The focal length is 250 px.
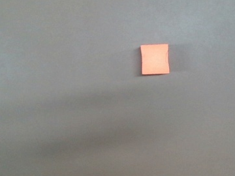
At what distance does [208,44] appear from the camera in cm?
58.5

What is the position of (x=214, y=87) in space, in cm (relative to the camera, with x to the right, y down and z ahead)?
(23.7, -0.1, 59.6)

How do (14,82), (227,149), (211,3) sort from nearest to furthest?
(211,3) → (227,149) → (14,82)

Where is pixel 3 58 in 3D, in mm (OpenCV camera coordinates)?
(-273, -71, 649)

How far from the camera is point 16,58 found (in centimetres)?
64.6

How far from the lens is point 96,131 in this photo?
0.647 m

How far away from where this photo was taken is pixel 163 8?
0.588m

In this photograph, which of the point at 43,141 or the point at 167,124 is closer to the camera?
the point at 167,124

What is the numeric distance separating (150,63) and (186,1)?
173 mm

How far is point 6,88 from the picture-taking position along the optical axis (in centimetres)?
65.9

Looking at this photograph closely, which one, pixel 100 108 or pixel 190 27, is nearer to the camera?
pixel 190 27

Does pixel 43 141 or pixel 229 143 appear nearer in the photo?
pixel 229 143

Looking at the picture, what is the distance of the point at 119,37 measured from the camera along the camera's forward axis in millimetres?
609

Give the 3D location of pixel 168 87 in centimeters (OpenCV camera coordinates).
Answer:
(12.6, -0.1, 61.0)

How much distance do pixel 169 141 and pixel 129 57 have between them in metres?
0.233

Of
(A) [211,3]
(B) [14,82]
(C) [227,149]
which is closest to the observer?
(A) [211,3]

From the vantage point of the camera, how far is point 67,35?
623mm

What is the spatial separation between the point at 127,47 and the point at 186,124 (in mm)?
237

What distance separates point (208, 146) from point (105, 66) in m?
0.328

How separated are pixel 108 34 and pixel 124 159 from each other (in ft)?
1.040

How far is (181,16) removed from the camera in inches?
23.03

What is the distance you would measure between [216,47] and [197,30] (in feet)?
0.195

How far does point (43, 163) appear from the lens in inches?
26.61
